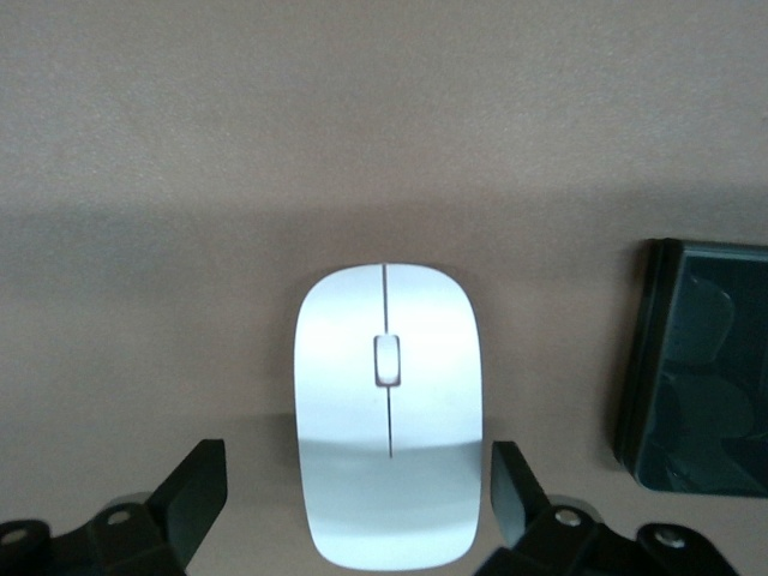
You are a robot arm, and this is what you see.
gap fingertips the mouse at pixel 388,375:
5.0 cm
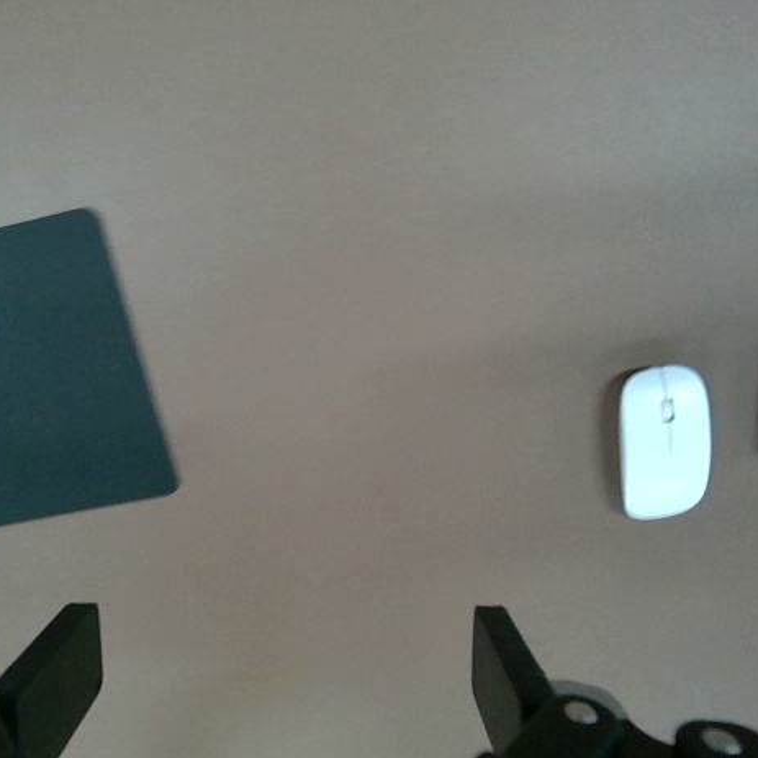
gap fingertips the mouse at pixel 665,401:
35.4 cm
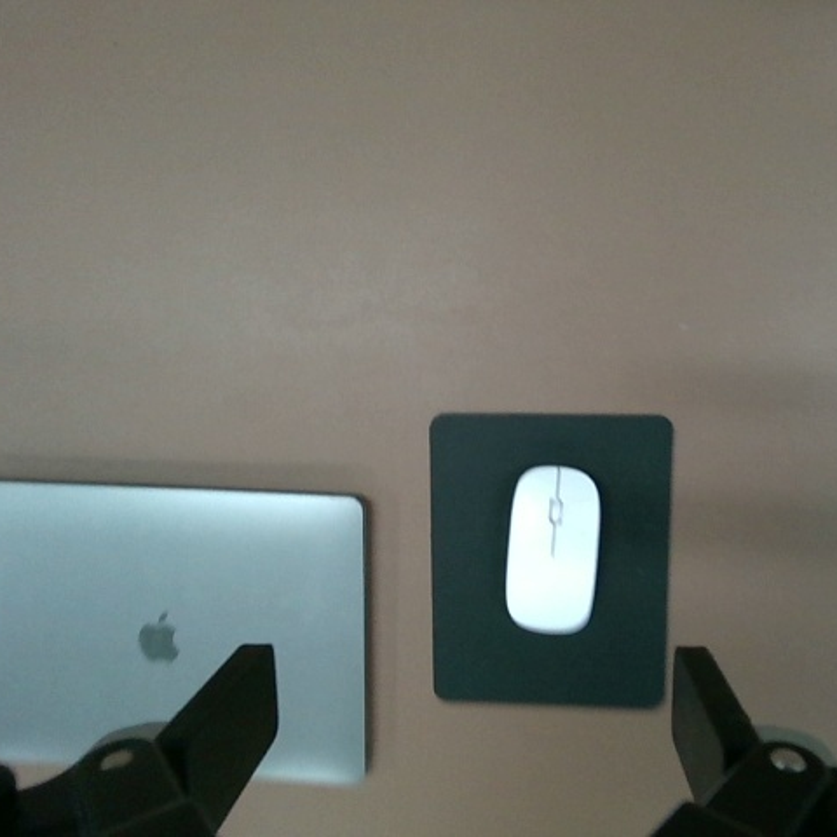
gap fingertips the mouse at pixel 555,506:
27.8 cm
